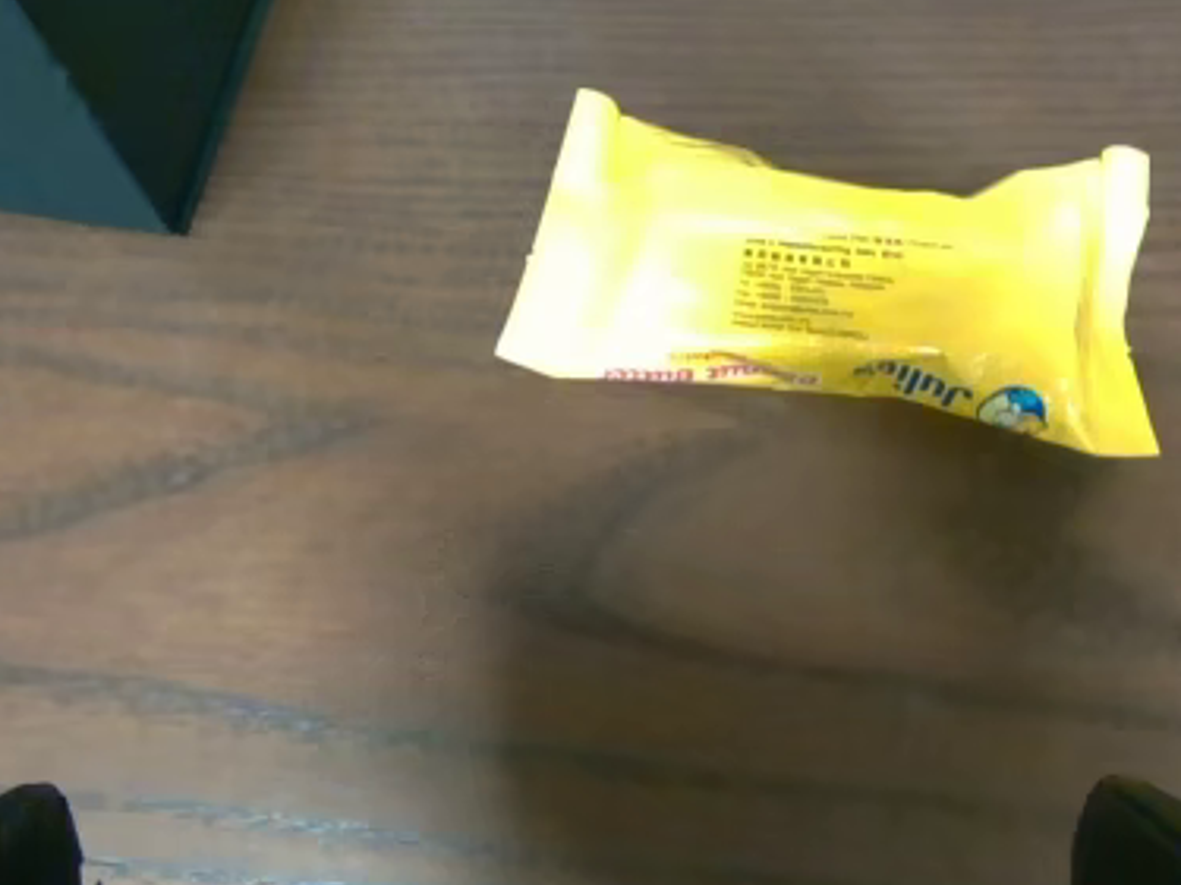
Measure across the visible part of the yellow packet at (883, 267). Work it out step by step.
Real size ≈ 11.9 cm
Endpoints: (542, 219), (1125, 302)
Size in pixels = sqrt((1125 - 542)^2 + (302 - 219)^2) = 589 px
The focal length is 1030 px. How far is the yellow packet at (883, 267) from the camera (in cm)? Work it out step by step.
Distance from the camera = focal length * real size / size in pixels = 1030 * 11.9 / 589 = 20.8 cm
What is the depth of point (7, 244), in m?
0.233
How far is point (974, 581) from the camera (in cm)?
20.4
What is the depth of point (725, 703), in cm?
19.7
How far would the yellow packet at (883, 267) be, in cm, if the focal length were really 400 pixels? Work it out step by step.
Distance from the camera = focal length * real size / size in pixels = 400 * 11.9 / 589 = 8.1 cm
